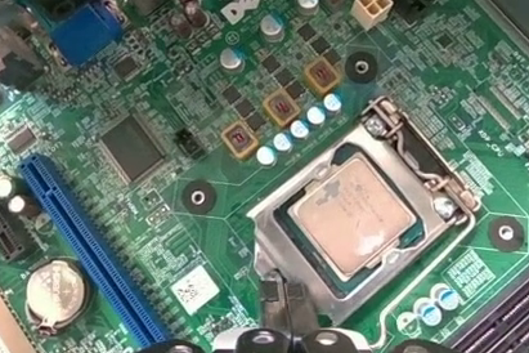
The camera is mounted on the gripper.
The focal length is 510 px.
| the coin battery breadth (cm) | 2.3 |
| lens-to-metal bracket distance (cm) | 17.0 |
| the cpu depth (cm) | 16.4 |
| 3D distance between the metal bracket at column 412, row 162 and the cpu at column 358, row 215 (cm) | 2.6 |
